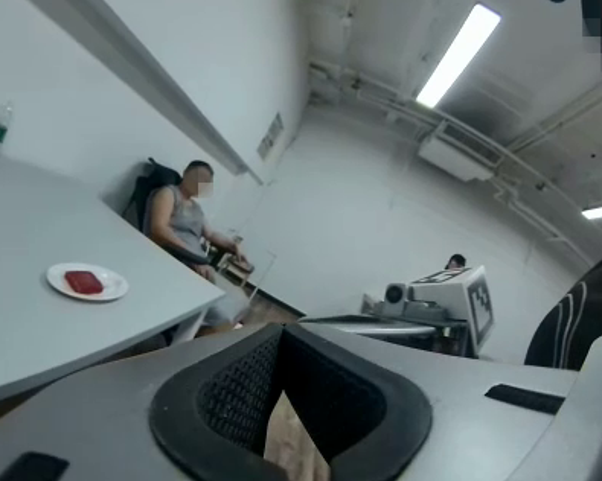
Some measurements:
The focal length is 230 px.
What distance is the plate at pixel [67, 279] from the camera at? The plate at pixel [67, 279] sits about 0.3 m away.
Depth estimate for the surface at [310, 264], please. Close to 3.3 m.
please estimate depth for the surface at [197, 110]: I'd say 1.3 m.
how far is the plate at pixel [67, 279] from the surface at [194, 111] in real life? It's about 1.5 m.
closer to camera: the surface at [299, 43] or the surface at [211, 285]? The surface at [211, 285] is nearer the lens.
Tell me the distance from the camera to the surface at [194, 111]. Around 1.4 m.
